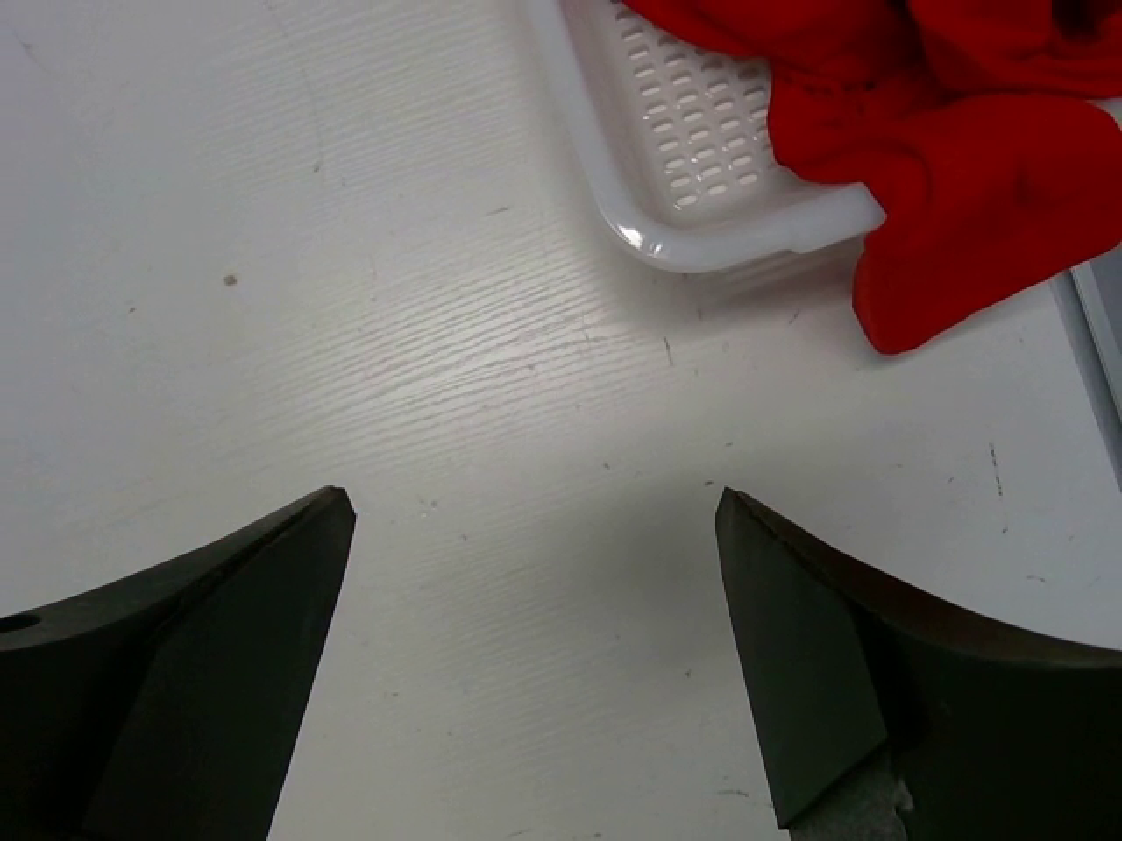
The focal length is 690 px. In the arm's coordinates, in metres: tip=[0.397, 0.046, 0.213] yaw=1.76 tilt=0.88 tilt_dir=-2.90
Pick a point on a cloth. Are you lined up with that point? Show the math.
Cloth: pixel (940, 104)
Going straight down, the gripper lands at: (574, 459)
Offset right in the image ≈ 0.144 m
Offset up in the image ≈ 0.142 m
Image right, in the arm's axes = (cos(yaw), sin(yaw)) = (cos(1.76), sin(1.76)) = (-0.188, 0.982)
Image up, in the arm's axes = (-sin(yaw), cos(yaw)) = (-0.982, -0.188)
Move = offset right × image right + offset up × image up = 0.144 × (-0.188, 0.982) + 0.142 × (-0.982, -0.188) = (-0.167, 0.115) m
Goal = tip + move = (0.397, 0.046) + (-0.167, 0.115) = (0.230, 0.161) m
Length of the move = √((-0.167)² + 0.115²) = 0.203 m
Lined up (within 0.02 m)? 0.203 ≥ 0.02, so no
